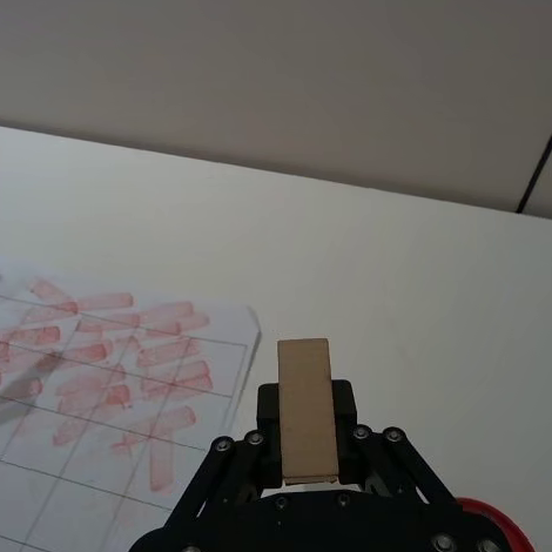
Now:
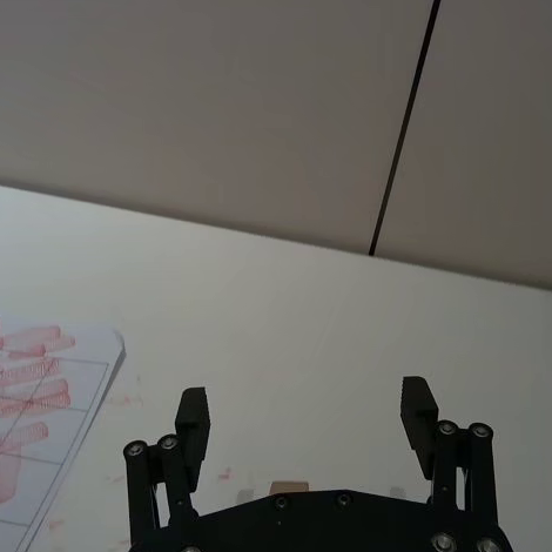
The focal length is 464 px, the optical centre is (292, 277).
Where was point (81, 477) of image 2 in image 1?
hidden
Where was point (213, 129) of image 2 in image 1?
[345, 74]
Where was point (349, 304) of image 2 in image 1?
[504, 277]
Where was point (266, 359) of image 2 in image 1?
[413, 342]
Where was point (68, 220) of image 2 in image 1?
[186, 182]
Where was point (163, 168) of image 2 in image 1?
[284, 120]
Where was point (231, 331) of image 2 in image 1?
[373, 309]
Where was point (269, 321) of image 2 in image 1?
[414, 297]
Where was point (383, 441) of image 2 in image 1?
out of view
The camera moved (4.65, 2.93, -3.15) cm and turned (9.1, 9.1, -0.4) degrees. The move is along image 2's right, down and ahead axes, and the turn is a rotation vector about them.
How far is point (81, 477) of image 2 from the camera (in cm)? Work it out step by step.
Same point in image 1: hidden, so can't triangulate
Depth ≈ 25.6 cm
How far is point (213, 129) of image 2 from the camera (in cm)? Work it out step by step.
Same point in image 1: (345, 74)
Lens distortion: small
Corrected for the turn = (345, 74) rotated by (-9.1, -9.1, 0.4) degrees = (271, 158)
Shift in x = 271 - 213 = 58 px
Pixels from centre = 271 - 292 = -21 px
Depth = (focal length × move right - pixels from centre × move ahead) / shift = (464 × 4.65 - (-21) × (-3.15)) / 58 = (2157.6 - 66.15) / 58 = 2091.45 / 58 = 36.1 cm
